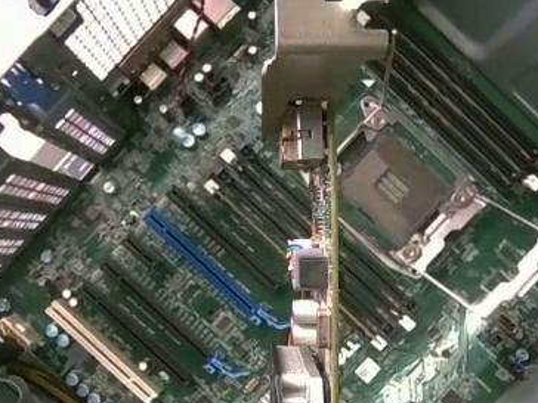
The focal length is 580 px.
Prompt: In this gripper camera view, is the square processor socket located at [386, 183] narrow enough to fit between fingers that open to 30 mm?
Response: No

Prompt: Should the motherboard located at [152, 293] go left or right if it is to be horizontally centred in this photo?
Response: Right

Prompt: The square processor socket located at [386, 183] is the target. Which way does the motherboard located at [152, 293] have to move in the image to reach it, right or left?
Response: Right

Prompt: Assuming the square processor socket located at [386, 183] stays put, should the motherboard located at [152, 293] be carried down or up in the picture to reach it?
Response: Up

